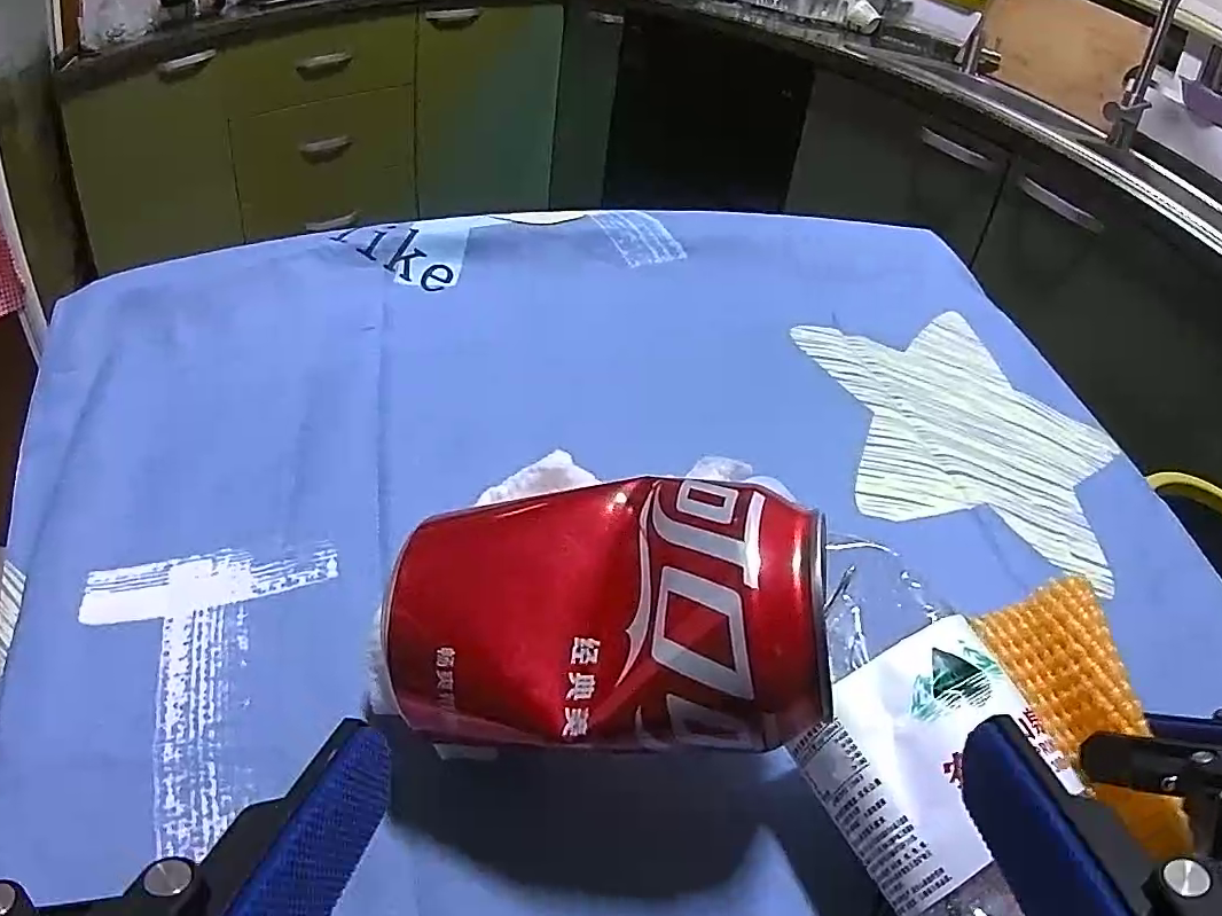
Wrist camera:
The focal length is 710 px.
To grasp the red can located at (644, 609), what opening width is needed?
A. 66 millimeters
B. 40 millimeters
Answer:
A. 66 millimeters
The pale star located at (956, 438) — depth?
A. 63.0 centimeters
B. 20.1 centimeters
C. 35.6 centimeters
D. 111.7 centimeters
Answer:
C. 35.6 centimeters
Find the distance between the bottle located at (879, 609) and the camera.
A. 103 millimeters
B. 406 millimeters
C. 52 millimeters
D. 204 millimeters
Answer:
D. 204 millimeters
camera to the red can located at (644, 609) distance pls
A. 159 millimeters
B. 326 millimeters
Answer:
A. 159 millimeters
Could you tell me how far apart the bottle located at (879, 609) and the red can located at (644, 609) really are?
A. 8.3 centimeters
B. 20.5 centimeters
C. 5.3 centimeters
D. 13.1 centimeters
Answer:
A. 8.3 centimeters
